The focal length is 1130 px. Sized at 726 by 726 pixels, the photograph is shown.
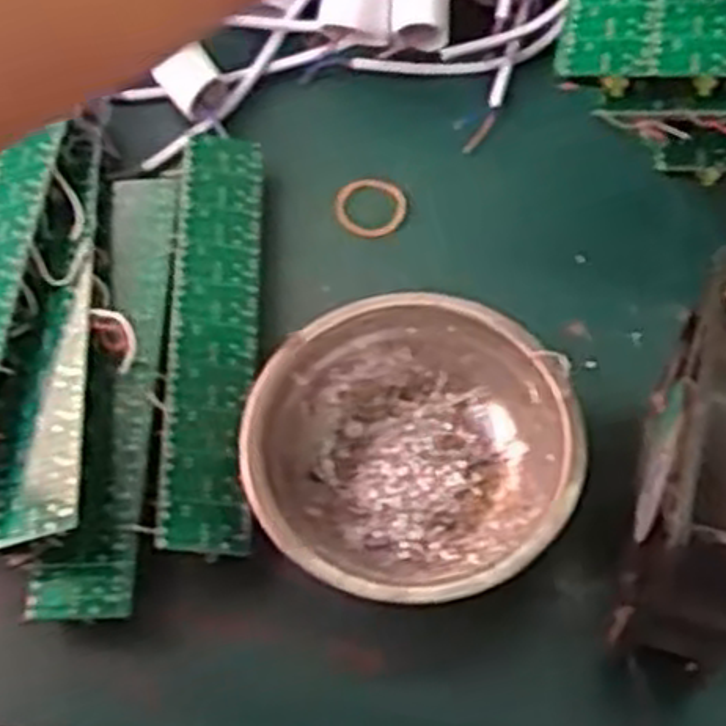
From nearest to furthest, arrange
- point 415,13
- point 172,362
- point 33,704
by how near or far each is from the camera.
point 33,704 < point 172,362 < point 415,13

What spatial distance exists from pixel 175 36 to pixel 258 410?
0.174 meters

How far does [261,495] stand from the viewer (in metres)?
0.432

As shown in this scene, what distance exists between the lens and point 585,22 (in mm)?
466

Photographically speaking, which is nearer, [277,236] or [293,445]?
[293,445]

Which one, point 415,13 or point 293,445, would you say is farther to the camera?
point 415,13

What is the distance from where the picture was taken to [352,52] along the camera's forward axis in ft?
1.870

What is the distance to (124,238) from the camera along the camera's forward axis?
0.512m

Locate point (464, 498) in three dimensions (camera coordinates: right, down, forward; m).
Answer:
(0.042, 0.056, 0.462)

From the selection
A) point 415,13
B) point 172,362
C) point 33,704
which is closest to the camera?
point 33,704

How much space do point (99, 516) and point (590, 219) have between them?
260mm

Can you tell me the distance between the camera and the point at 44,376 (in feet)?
1.521

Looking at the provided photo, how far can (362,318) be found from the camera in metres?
0.470

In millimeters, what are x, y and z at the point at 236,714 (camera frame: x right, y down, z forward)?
(-46, 130, 423)

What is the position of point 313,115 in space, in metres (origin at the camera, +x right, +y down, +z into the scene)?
(-0.025, -0.125, 0.567)

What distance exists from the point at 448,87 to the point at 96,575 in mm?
300

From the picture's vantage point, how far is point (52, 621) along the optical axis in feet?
1.446

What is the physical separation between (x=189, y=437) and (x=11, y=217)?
12.6cm

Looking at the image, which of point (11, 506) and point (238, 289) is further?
point (238, 289)

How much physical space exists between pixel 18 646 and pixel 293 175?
9.79 inches

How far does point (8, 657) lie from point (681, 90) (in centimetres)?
34.3

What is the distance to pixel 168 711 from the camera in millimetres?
424

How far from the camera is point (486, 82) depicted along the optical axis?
57.1 centimetres
